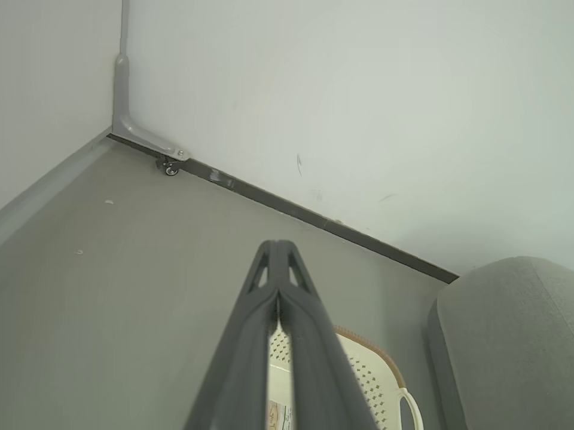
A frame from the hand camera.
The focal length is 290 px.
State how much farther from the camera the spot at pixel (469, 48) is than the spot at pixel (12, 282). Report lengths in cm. The distance from the camera to the spot at pixel (469, 48) exceeds that to the spot at pixel (12, 282) by 11.9 centimeters.
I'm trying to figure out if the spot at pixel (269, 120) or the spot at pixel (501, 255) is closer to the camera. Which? Checking the spot at pixel (269, 120) against the spot at pixel (501, 255), the one with less depth is the spot at pixel (269, 120).
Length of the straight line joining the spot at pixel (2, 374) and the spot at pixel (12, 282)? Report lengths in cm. In the real scene, the spot at pixel (2, 374) and the spot at pixel (12, 282) are separated by 16.5 centimeters, point to point.
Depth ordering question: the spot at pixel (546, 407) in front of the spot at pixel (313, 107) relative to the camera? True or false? True.
